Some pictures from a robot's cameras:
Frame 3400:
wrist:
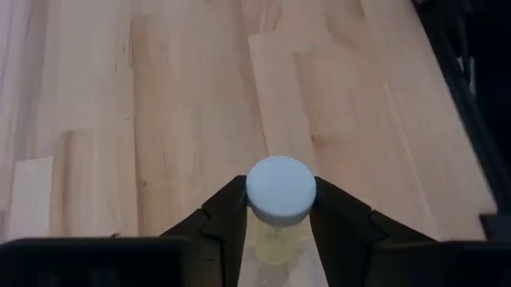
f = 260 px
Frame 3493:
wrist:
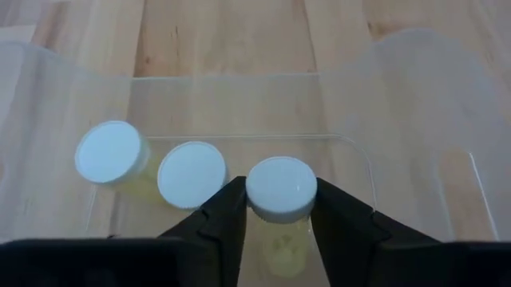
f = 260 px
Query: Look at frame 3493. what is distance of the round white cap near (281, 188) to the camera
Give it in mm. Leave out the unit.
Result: 95
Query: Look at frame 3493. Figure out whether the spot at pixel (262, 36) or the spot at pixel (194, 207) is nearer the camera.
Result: spot at pixel (194, 207)
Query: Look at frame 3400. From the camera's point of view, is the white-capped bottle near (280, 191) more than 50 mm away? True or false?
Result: True
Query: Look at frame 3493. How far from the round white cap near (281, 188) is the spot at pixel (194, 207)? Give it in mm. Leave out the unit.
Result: 32
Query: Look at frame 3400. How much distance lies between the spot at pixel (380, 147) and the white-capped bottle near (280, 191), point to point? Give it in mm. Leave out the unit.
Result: 202
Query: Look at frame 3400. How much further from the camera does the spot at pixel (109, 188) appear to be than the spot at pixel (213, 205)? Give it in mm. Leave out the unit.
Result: 187
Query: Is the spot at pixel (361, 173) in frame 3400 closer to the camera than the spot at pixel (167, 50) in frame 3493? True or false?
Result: False
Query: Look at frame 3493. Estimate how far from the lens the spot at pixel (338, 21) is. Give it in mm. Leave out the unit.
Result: 210
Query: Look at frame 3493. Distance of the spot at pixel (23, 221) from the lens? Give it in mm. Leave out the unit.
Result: 158
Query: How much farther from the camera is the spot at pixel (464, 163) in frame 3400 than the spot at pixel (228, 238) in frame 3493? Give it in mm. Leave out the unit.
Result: 182
